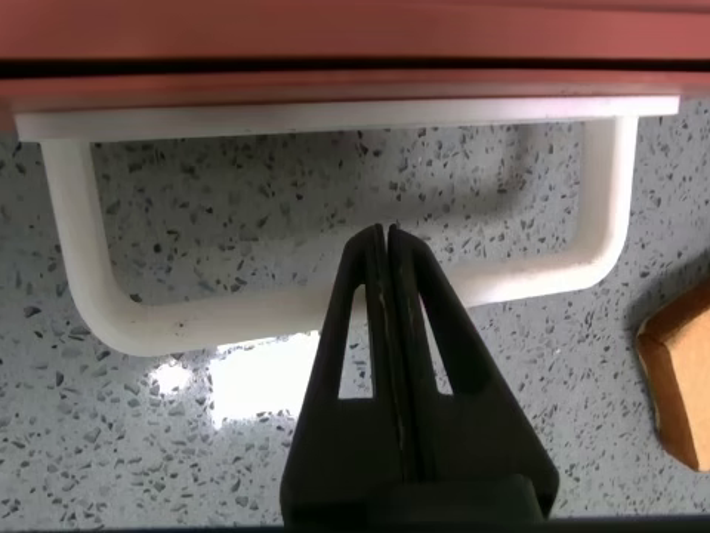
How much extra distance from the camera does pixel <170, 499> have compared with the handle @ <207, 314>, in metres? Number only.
0.05
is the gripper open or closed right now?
closed, the fingertips are together
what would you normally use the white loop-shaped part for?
pulling something open
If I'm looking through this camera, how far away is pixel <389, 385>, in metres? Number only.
0.08
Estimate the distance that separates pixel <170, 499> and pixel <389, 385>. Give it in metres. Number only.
0.12
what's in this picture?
a black gripper is over a speckled grey surface, in front of a white handle attached to something red, with part of a wooden-looking object off to the right.
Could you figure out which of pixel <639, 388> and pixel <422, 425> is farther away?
pixel <639, 388>
